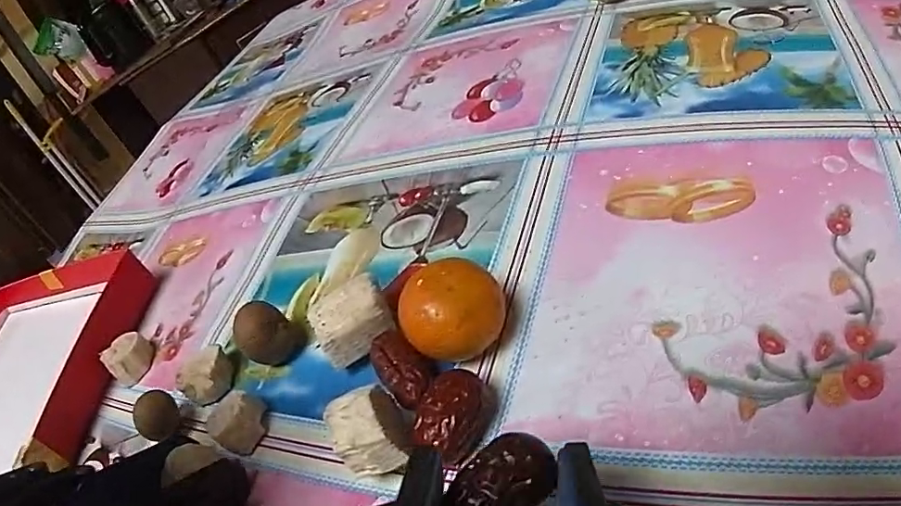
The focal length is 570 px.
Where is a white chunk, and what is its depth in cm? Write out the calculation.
Pixel: (364, 422)
Endpoints: (356, 390), (381, 474)
Apparent span = sqrt((381 - 356)^2 + (474 - 390)^2) = 88 px
True span ≈ 2.4 cm
Depth = focal length * true span / apparent span = 570 * 2.4 / 88 = 15.5 cm
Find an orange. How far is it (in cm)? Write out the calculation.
Pixel: (452, 305)
Endpoints: (415, 273), (489, 347)
Apparent span = sqrt((489 - 415)^2 + (347 - 273)^2) = 105 px
True span ≈ 3.2 cm
Depth = focal length * true span / apparent span = 570 * 3.2 / 105 = 17.4 cm
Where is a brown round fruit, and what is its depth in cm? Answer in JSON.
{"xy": [158, 418], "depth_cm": 20.3}
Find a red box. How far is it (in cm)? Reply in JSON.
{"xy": [56, 426], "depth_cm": 22.0}
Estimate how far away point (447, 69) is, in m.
0.326
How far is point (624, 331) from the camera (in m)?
0.166
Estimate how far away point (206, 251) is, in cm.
29.9
